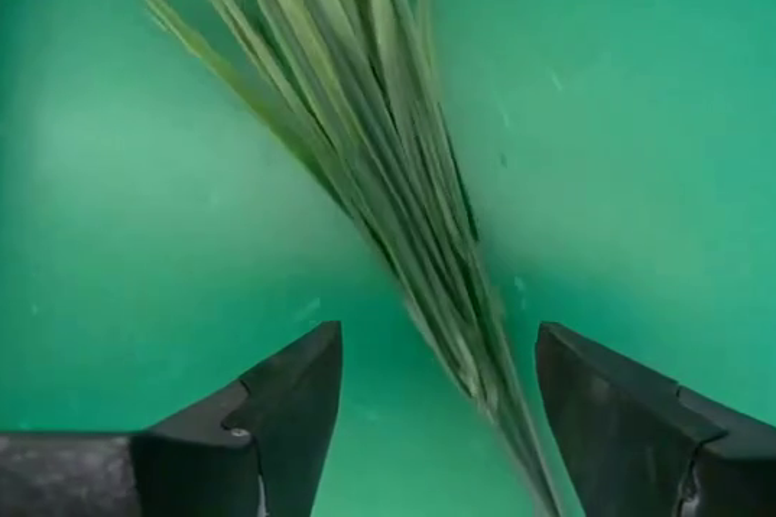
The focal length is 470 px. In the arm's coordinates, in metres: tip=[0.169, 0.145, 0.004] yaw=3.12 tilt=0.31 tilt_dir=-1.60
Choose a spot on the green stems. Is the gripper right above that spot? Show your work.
Green stems: at (393, 214)
Where the gripper would land: (422, 335)
Offset right in the image ≈ -0.008 m
Offset up in the image ≈ 0.031 m
Image right, in the arm's axes = (cos(yaw), sin(yaw)) = (cos(3.12), sin(3.12)) = (-1.000, 0.022)
Image up, in the arm's axes = (-sin(yaw), cos(yaw)) = (-0.022, -1.000)
Move = offset right * image right + offset up * image up = -0.008 * (-1.000, 0.022) + 0.031 * (-0.022, -1.000) = (0.007, -0.031) m
New position = tip + move = (0.169, 0.145) + (0.007, -0.031) = (0.176, 0.114) m
Distance to move = sqrt(0.007^2 + (-0.031)^2) = 0.032 m
Lined up (within 0.02 m)? 0.032 >= 0.02, so no
